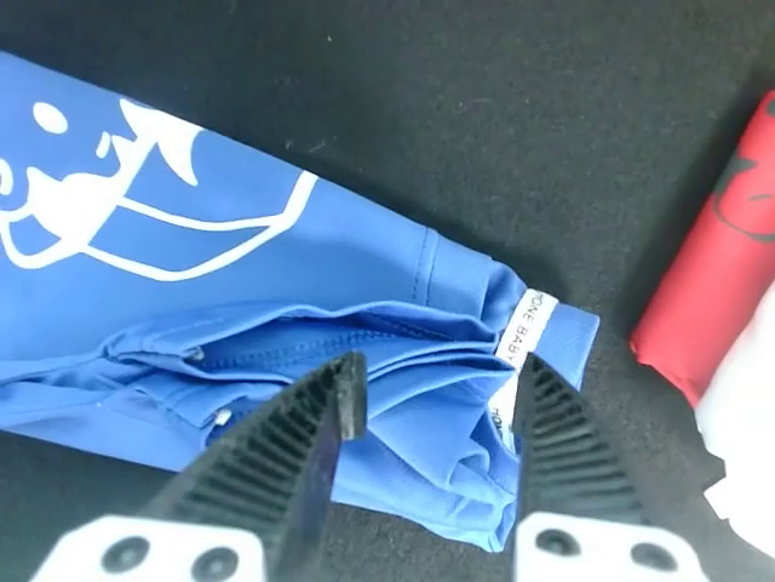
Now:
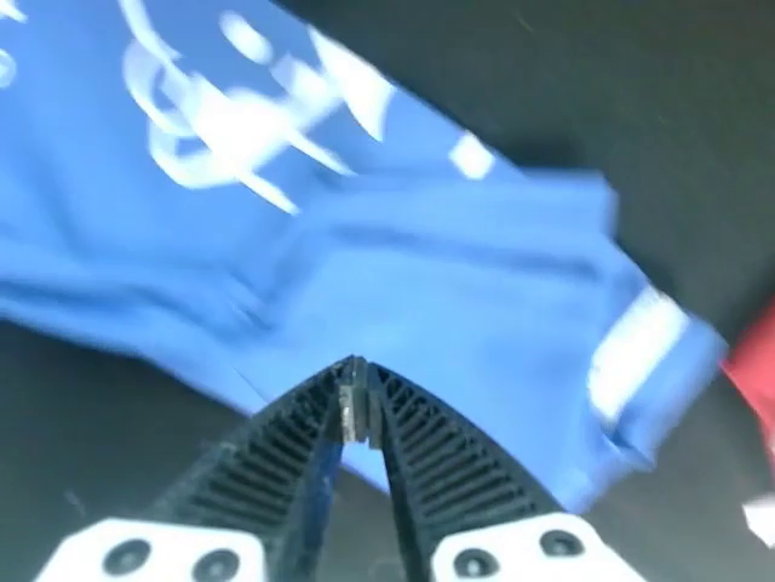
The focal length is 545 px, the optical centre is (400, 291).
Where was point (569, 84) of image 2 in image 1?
[389, 103]
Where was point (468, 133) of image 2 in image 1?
[304, 173]
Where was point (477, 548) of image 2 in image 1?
on the gripper
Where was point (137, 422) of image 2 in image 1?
[59, 513]
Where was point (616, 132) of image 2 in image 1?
[448, 139]
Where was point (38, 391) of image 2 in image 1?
out of view
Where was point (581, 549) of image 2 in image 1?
on the gripper
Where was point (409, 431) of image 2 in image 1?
on the gripper
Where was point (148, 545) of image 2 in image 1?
on the gripper
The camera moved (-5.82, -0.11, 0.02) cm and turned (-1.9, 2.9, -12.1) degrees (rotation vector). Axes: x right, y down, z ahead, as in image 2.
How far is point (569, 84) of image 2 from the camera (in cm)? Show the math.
In image 1: (389, 103)
Lens distortion: small
With the camera's turn undone = (389, 103) rotated by (1.9, -2.9, 12.1) degrees = (403, 82)
Parallax in x = 403 - 569 = -166 px
Pixels from centre = 403 - 400 = 3 px
Depth = (focal length * move right - pixels from centre * move ahead) / parallax = (545 * (-5.82) - 3 * 0.02) / (-166) = (-3171.9 - 0.06) / (-166) = -3171.96 / (-166) = 19.1 cm
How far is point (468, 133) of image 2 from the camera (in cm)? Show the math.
In image 1: (304, 173)
Lens distortion: small
With the camera's turn undone = (304, 173) rotated by (1.9, -2.9, 12.1) degrees = (304, 132)
Parallax in x = 304 - 468 = -164 px
Pixels from centre = 304 - 400 = -96 px
Depth = (focal length * move right - pixels from centre * move ahead) / parallax = (545 * (-5.82) - (-96) * 0.02) / (-164) = (-3171.9 - (-1.92)) / (-164) = -3169.98 / (-164) = 19.3 cm
